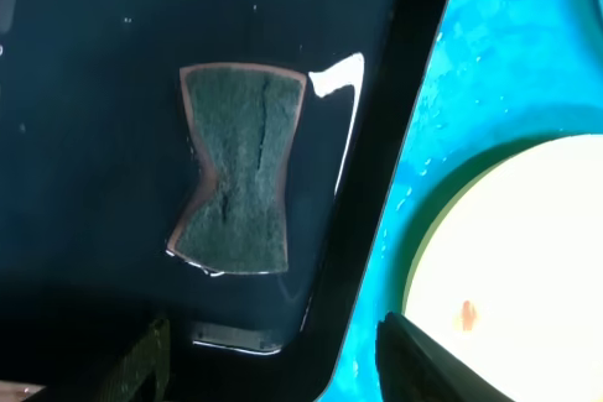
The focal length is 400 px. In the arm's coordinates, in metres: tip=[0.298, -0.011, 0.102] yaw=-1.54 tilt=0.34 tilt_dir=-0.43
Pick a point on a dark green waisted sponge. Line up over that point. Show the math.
Dark green waisted sponge: pixel (237, 167)
Spot straight below the gripper: (244, 231)
Offset right in the picture ≈ -0.004 m
Offset up in the picture ≈ 0.029 m
Picture right, in the arm's axes = (cos(yaw), sin(yaw)) = (cos(-1.54), sin(-1.54)) = (0.031, -1.000)
Picture up, in the arm's axes = (-sin(yaw), cos(yaw)) = (1.000, 0.031)
Move = offset right · picture right + offset up · picture up = -0.004 · (0.031, -1.000) + 0.029 · (1.000, 0.031) = (0.029, 0.005) m
Goal = tip + move = (0.298, -0.011) + (0.029, 0.005) = (0.327, -0.006) m
Distance to move = √(0.029² + 0.005²) = 0.029 m
Lined up before the move (within 0.02 m)? 0.029 ≥ 0.02, so no
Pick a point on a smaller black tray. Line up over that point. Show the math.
Smaller black tray: pixel (63, 111)
Spot straight below the gripper: (244, 231)
Offset right in the picture ≈ -0.080 m
Offset up in the picture ≈ 0.053 m
Picture right, in the arm's axes = (cos(yaw), sin(yaw)) = (cos(-1.54), sin(-1.54)) = (0.031, -1.000)
Picture up, in the arm's axes = (-sin(yaw), cos(yaw)) = (1.000, 0.031)
Move = offset right · picture right + offset up · picture up = -0.080 · (0.031, -1.000) + 0.053 · (1.000, 0.031) = (0.051, 0.082) m
Goal = tip + move = (0.298, -0.011) + (0.051, 0.082) = (0.349, 0.071) m
Distance to move = √(0.051² + 0.082²) = 0.097 m
Lined up before the move (within 0.02 m)? 0.097 ≥ 0.02, so no
